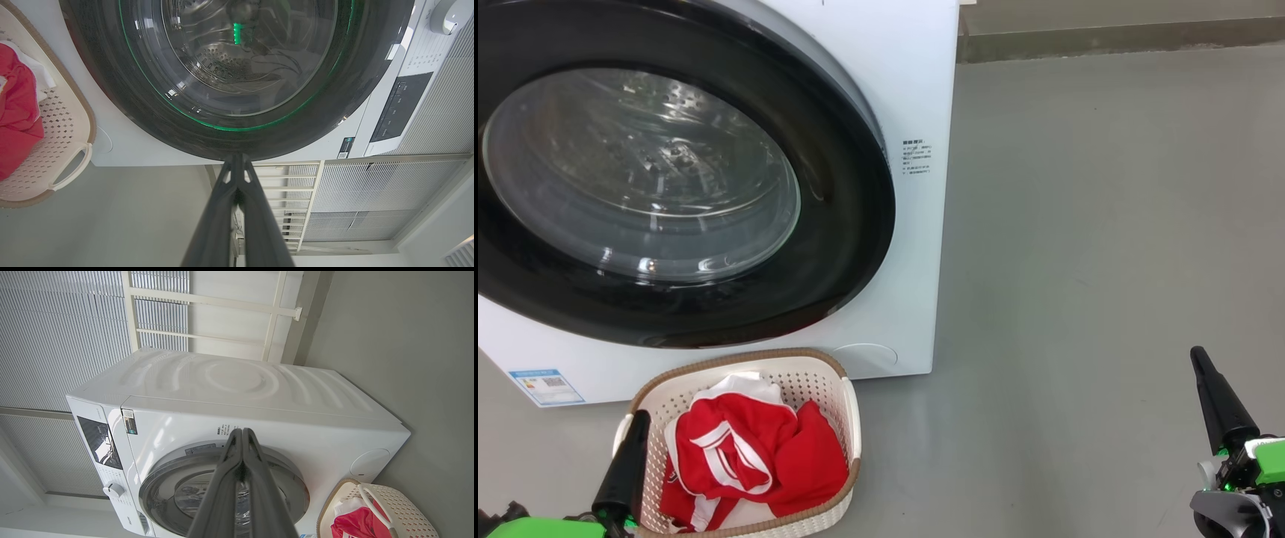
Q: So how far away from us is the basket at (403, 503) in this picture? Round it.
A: 38 centimeters.
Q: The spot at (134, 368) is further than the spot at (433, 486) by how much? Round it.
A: 15 centimeters.
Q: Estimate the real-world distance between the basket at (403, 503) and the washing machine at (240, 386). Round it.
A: 46 centimeters.
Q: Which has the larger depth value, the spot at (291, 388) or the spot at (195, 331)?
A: The spot at (195, 331).
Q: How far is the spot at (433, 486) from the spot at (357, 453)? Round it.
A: 17 centimeters.
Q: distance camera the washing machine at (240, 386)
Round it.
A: 51 centimeters.
